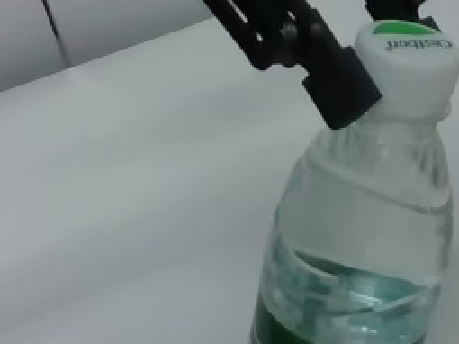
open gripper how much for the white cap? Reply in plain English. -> 3.0 cm
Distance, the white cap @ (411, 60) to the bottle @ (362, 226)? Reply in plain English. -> Estimated: 5.4 cm.
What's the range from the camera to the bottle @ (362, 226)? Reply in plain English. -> 34.5 cm from the camera.
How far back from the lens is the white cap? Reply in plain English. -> It's about 33.6 cm away.
